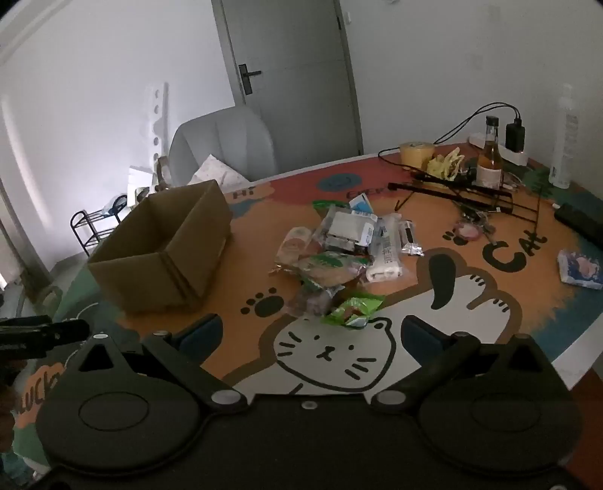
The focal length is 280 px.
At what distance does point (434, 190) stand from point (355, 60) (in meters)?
1.730

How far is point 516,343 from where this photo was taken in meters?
0.069

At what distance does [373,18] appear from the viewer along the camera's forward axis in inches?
46.21

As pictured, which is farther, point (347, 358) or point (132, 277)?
point (132, 277)

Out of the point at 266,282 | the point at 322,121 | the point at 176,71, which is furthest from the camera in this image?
the point at 322,121

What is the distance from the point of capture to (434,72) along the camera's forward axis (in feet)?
3.053

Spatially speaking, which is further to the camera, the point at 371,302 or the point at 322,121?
the point at 322,121

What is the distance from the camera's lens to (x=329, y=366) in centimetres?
25.7

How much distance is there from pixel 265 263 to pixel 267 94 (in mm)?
1832

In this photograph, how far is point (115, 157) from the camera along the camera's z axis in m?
1.764

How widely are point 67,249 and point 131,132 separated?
148.2 cm

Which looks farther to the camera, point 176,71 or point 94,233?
point 94,233

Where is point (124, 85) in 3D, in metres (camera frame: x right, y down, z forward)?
(-1.379, -1.214, 1.491)

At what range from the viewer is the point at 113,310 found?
0.381 metres

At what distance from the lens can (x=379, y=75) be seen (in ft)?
4.702

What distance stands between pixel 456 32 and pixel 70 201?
2933mm

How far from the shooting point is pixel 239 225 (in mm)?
519

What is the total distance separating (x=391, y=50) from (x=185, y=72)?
139.6 cm

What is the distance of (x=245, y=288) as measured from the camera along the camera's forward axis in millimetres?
373

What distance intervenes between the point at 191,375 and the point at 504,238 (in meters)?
0.435

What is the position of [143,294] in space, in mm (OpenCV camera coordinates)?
(-220, 60, 324)

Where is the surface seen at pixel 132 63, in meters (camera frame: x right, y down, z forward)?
(-1.298, -1.359, 1.418)

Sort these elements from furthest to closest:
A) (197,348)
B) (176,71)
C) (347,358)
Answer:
1. (176,71)
2. (347,358)
3. (197,348)
